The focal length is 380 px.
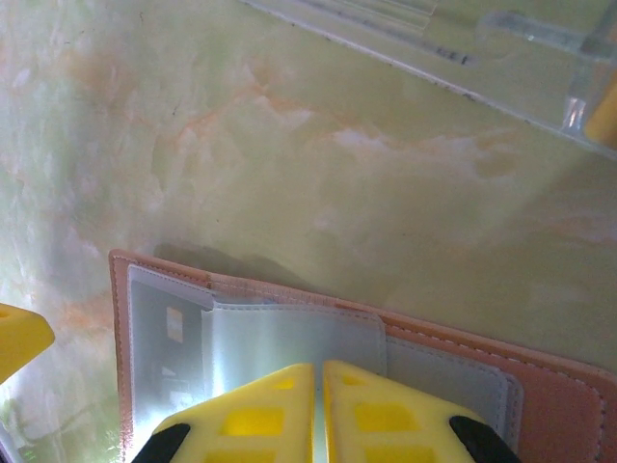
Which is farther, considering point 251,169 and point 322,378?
point 251,169

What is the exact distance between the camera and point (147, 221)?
5.85 inches

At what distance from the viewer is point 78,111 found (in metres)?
0.179

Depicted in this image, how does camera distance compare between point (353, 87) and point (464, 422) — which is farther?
point (353, 87)

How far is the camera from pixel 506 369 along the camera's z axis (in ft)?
0.240

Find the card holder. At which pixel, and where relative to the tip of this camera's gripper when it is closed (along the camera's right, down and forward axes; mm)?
(540, 386), offset (41, -7, -23)

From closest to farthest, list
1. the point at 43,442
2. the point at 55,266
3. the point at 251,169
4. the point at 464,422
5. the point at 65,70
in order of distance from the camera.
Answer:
the point at 464,422 < the point at 251,169 < the point at 65,70 < the point at 55,266 < the point at 43,442

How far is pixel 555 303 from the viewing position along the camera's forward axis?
0.225 feet

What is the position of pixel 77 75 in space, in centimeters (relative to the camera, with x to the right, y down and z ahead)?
(-11.1, -7.5, 17.7)

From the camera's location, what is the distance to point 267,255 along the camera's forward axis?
111mm

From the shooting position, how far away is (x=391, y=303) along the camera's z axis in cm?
8.8

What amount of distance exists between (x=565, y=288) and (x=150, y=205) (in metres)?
0.136

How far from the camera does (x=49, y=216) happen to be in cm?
21.0

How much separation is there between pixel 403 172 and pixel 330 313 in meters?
0.039

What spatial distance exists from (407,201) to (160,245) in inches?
3.97

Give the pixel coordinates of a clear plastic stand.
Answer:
(434, 29)

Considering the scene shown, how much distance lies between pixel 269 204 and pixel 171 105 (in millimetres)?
59

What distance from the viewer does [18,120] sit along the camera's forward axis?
229 millimetres

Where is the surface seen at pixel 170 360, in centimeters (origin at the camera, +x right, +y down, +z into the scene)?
(-5.0, 4.5, 13.2)
